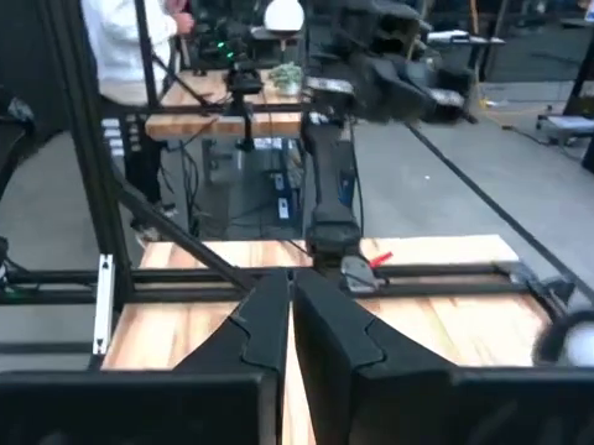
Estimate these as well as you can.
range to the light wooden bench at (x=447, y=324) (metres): 0.69
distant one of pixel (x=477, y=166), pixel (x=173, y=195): pixel (x=477, y=166)
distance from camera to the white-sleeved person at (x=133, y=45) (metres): 1.60
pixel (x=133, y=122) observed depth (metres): 1.60
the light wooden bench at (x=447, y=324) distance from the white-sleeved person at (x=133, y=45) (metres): 1.59
